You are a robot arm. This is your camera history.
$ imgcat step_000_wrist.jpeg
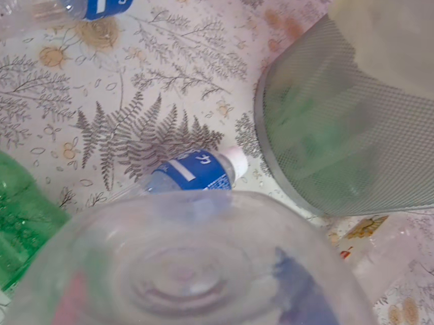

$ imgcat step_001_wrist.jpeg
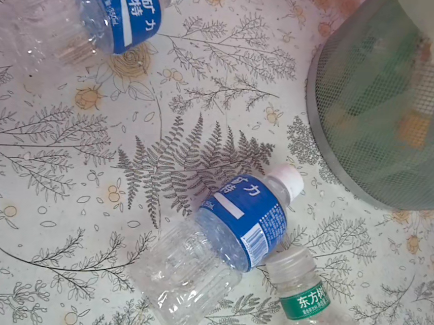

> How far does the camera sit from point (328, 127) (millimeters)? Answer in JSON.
{"result_mm": 355}
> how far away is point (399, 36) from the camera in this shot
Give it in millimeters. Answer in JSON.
{"result_mm": 277}
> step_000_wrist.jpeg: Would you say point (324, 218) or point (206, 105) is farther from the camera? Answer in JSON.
{"result": "point (324, 218)"}
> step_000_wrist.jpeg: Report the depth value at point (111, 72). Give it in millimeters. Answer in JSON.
{"result_mm": 327}
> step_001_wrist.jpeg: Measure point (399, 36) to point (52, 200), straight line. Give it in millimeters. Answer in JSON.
{"result_mm": 297}
